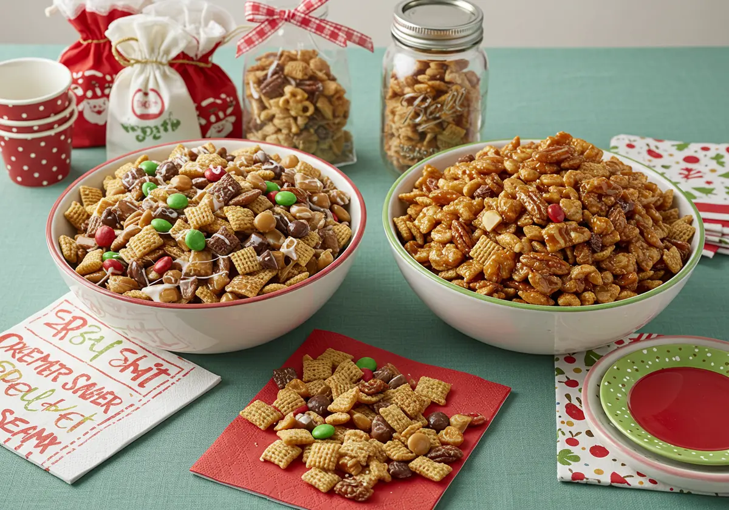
Q1. Any idea how wide the white bowl with red rim located at (x=212, y=316) is?
A1. about 7.8 inches

Q2. For the white bowl with green rim located at (x=533, y=317), is its width over 18 inches?
A2. no

Q3. How wide does the white drawstring gift bag located at (x=148, y=86) measure?
A3. about 2.6 inches

